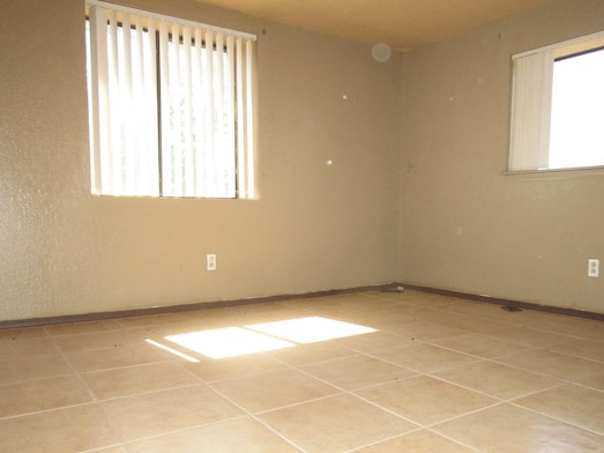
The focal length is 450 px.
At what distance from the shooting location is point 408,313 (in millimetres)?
3208

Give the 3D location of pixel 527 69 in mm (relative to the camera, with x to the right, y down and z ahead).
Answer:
(1729, -1201, 3370)

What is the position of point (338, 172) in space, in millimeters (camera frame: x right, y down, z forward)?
(337, -485, 4047)

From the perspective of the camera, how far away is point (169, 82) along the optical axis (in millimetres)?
3212

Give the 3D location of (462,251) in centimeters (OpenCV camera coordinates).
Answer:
(140, 22, 384)

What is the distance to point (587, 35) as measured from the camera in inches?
118

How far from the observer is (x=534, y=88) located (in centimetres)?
332

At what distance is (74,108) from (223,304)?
169 cm

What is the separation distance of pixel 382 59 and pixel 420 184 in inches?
49.2

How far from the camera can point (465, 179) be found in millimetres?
3824

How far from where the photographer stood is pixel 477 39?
3712mm

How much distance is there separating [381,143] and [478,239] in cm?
130

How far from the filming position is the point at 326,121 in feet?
13.0

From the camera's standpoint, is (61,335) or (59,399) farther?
(61,335)

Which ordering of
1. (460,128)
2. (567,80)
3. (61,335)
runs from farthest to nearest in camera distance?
(460,128) → (567,80) → (61,335)

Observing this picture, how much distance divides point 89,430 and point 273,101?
2807 millimetres

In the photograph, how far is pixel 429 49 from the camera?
413cm

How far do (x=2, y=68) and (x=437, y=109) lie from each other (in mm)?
3291

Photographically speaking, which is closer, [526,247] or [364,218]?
[526,247]

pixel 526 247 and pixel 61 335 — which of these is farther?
pixel 526 247

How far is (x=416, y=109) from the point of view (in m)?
4.27

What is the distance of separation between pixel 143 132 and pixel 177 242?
2.62ft

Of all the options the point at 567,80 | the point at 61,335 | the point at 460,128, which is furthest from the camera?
the point at 460,128
